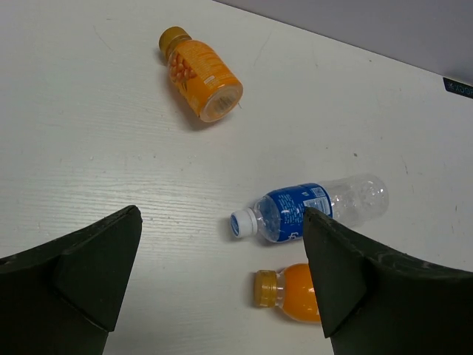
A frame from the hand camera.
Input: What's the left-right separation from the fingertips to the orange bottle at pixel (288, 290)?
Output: That's 67 mm to the right.
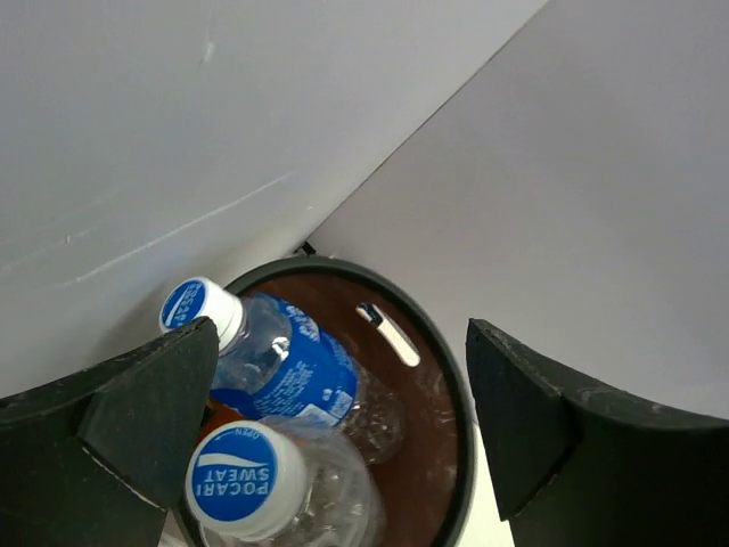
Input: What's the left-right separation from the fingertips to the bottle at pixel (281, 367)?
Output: That's 30 mm to the left.
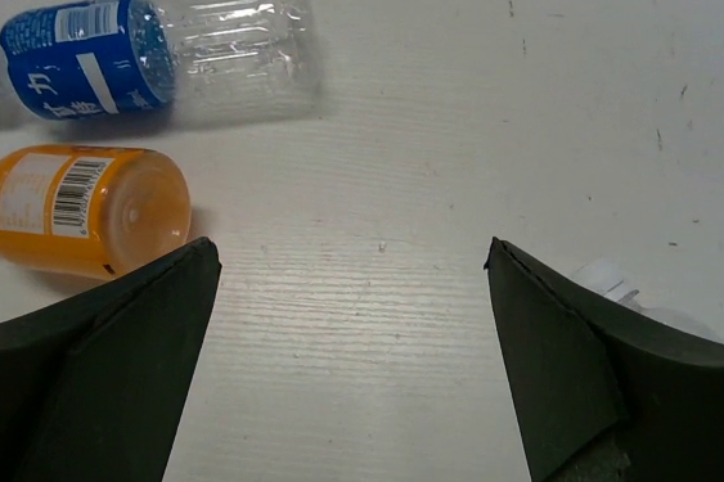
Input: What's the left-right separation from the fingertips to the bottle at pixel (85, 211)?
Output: That's 115 mm to the left.
